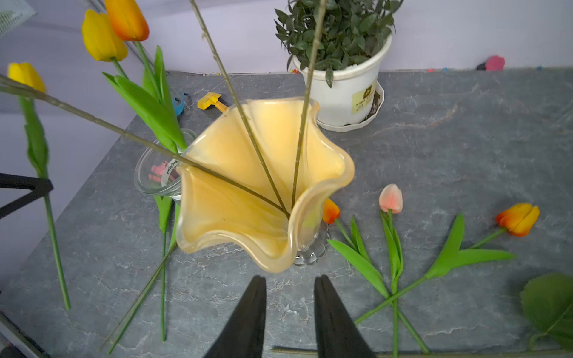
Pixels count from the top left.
| the surface at (358,186) distance to camera | 370mm |
| which farther the surface at (212,189) or the surface at (503,182) | the surface at (503,182) |
| depth at the surface at (272,109) | 188mm |
| depth reading for the surface at (488,199) | 311mm |
| the surface at (255,285) depth estimate | 85mm |
| range to the surface at (477,122) | 374mm |
| direct distance the surface at (255,285)–the surface at (488,199) | 396mm |
